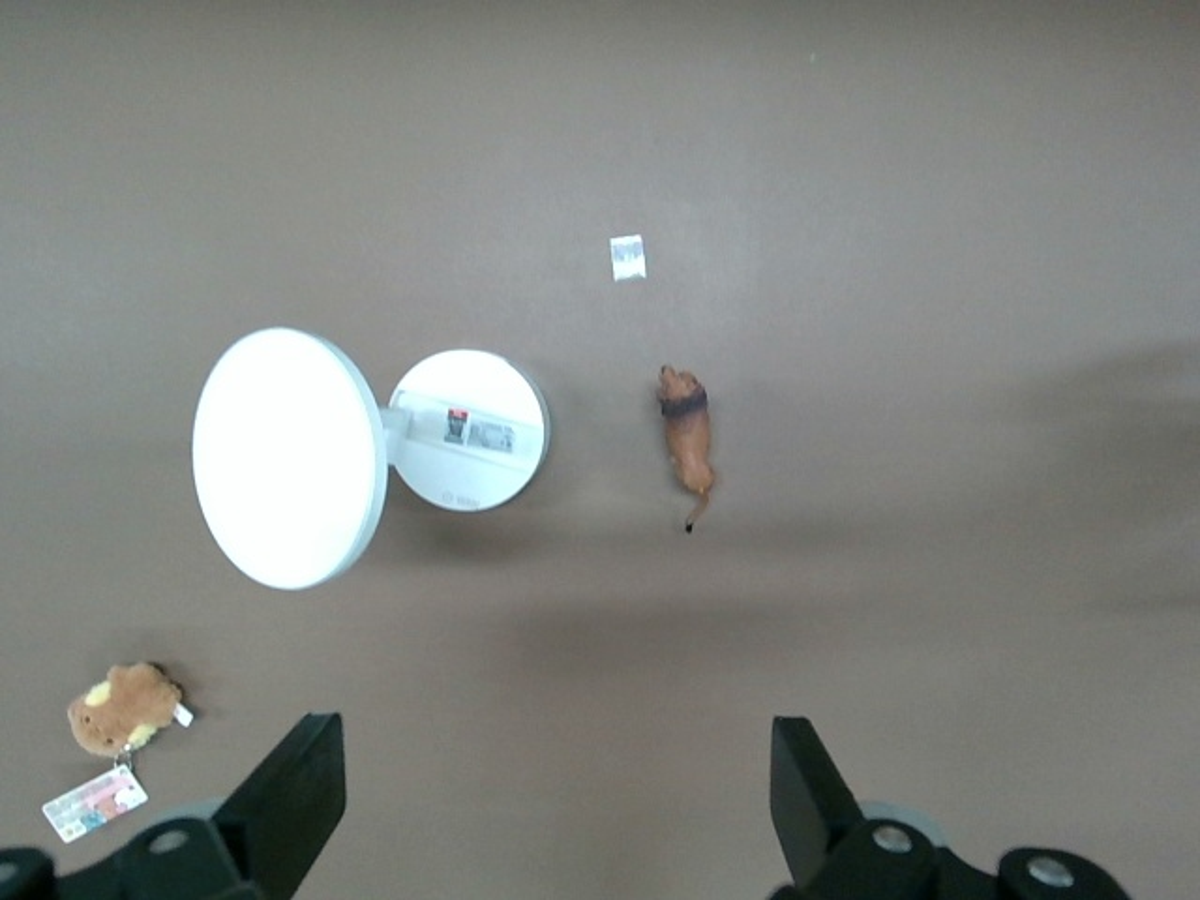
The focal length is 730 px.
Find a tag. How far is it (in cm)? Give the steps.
Location: (109, 795)
Endpoints: (52, 825), (137, 781)
Size in the image = sqrt((137 - 52)**2 + (825 - 781)**2) = 96 px
Real size ~ 8.3 cm
Distance = focal length * real size / size in the image = 730 * 8.3 / 96 = 63.1 cm
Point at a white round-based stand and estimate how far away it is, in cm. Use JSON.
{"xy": [293, 439], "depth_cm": 32.4}
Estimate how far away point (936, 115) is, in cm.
51.7
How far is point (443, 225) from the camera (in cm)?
54.2
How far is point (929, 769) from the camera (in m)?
0.575
